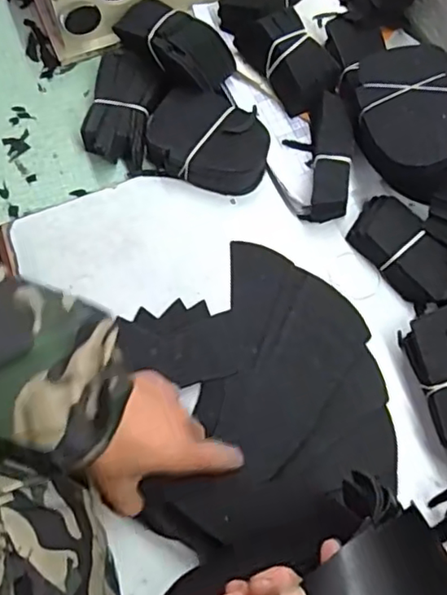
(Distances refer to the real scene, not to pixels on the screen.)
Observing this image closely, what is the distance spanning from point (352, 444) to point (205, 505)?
0.457ft

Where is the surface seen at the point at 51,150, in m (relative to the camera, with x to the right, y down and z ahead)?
(-0.193, -0.167, 0.635)

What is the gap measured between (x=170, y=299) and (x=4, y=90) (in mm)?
331

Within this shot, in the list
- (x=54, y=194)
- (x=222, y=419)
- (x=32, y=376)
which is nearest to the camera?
(x=32, y=376)

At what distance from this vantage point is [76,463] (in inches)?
16.38

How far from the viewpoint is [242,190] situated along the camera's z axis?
2.012 feet

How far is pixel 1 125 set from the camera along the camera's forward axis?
640mm

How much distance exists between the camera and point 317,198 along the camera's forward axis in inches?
22.50

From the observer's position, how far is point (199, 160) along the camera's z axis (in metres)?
0.588

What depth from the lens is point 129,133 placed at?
607mm

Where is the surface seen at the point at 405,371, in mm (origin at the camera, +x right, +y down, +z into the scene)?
(171, 62, 579)

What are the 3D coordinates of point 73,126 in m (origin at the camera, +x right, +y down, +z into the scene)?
(-0.172, -0.197, 0.642)

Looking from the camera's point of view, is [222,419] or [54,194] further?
[54,194]

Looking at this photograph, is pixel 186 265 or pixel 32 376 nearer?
pixel 32 376

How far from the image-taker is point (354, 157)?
23.94 inches

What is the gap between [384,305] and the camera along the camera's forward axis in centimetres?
59.3

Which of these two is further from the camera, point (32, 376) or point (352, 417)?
point (352, 417)

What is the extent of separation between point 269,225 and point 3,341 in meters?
0.313

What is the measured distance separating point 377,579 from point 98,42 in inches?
23.75

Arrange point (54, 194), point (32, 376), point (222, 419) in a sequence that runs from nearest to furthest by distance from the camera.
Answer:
point (32, 376) → point (222, 419) → point (54, 194)

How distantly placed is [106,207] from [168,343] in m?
0.165

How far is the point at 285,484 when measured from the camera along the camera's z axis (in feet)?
1.736

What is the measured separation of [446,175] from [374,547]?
1.248 feet
